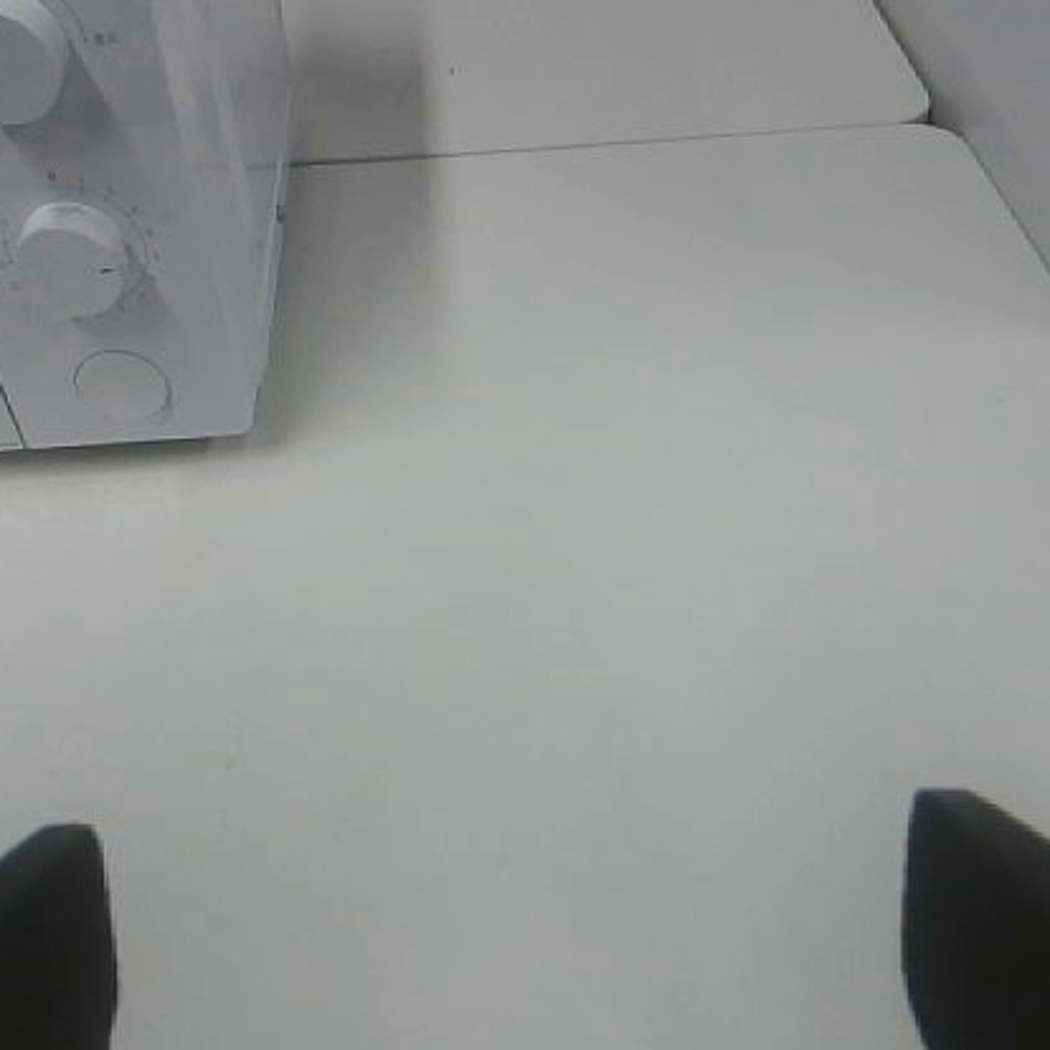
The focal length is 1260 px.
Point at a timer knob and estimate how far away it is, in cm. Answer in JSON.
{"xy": [74, 259], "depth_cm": 43.8}
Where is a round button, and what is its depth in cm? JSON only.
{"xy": [120, 381], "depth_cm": 49.6}
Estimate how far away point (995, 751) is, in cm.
41.9
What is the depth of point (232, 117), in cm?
50.8
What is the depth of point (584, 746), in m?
0.426
